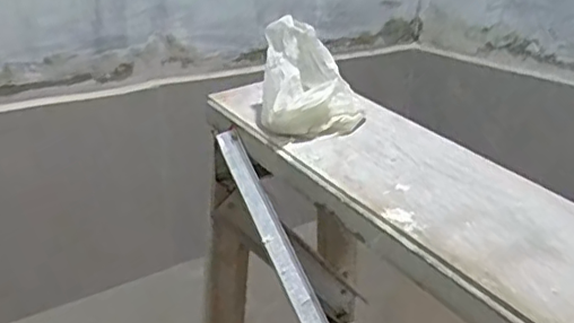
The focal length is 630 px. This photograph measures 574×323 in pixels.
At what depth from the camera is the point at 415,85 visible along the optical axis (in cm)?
180.5

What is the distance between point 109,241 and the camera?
4.918 ft

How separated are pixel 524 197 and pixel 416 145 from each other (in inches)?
6.77

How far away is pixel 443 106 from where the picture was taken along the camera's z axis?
1.79 m

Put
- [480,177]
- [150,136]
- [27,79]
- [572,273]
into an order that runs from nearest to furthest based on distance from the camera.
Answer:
1. [572,273]
2. [480,177]
3. [27,79]
4. [150,136]

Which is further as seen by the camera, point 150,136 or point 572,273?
point 150,136

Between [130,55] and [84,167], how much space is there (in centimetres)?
27.8

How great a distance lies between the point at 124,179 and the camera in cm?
146.6

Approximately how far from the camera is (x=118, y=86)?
4.465ft

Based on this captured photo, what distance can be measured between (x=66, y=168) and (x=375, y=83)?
34.83 inches

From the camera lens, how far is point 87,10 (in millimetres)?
1280

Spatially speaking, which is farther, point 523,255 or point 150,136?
point 150,136

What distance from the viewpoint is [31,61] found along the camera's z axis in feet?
4.10

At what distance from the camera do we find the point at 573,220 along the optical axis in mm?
688

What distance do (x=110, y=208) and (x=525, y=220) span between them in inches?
40.76

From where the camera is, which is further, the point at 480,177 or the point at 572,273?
the point at 480,177

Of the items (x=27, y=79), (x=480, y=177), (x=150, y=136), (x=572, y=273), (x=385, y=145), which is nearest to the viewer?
(x=572, y=273)

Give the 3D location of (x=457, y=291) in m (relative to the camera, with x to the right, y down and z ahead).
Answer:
(0.165, 0.127, 0.609)

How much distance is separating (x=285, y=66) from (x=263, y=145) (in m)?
0.12

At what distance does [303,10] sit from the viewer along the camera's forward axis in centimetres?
161.5

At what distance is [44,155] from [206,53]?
426 mm

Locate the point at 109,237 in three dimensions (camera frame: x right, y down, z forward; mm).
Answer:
(-423, 181, 1495)

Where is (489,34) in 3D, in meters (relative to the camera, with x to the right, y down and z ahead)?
(0.537, -0.337, 1.667)
